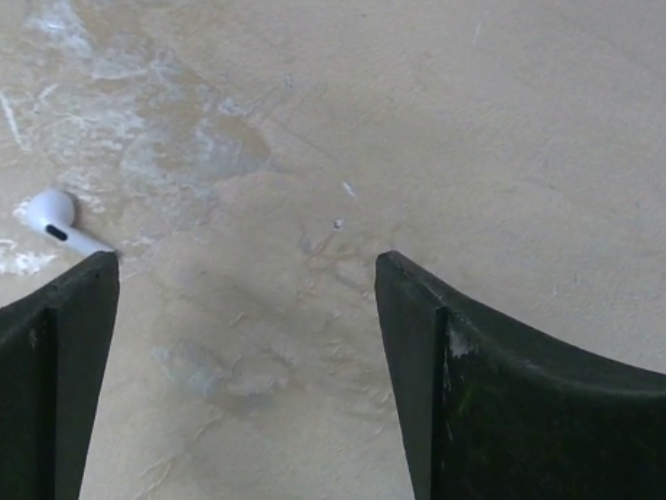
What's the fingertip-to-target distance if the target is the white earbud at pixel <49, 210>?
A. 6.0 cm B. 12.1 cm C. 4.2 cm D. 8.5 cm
D

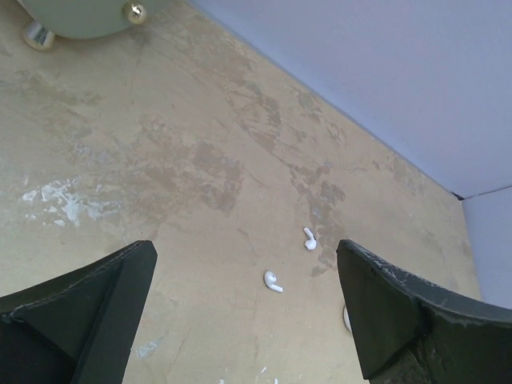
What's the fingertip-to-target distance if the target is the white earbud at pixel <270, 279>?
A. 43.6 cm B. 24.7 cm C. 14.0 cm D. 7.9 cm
B

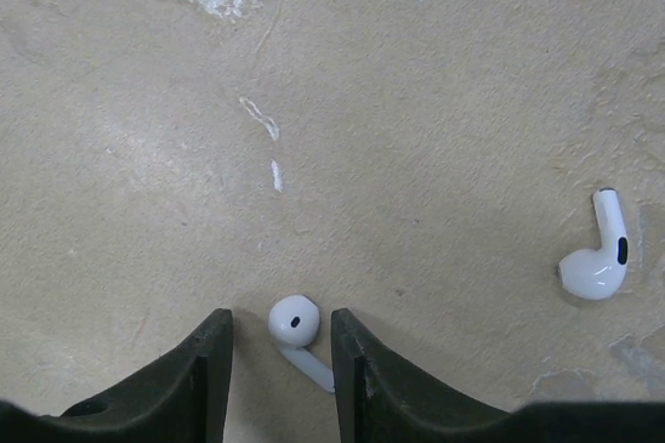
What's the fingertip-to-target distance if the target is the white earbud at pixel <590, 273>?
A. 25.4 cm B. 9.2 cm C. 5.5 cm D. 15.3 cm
B

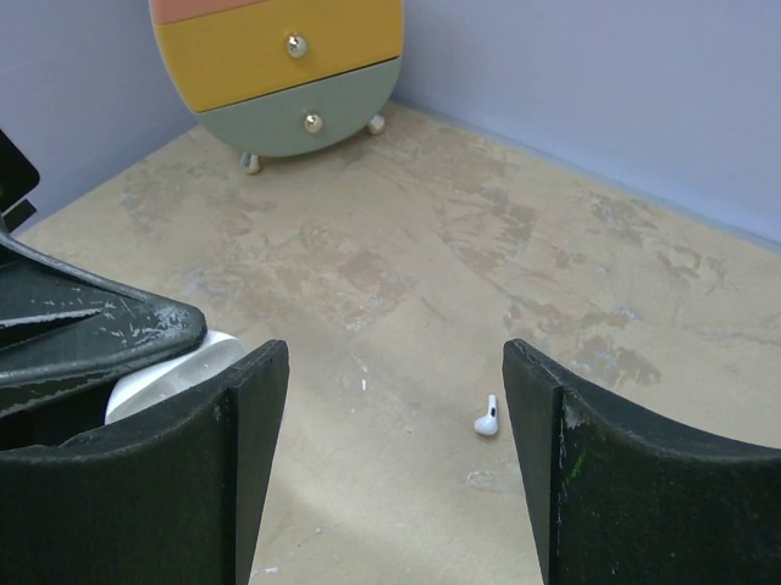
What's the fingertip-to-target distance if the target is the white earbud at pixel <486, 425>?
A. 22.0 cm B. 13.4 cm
A

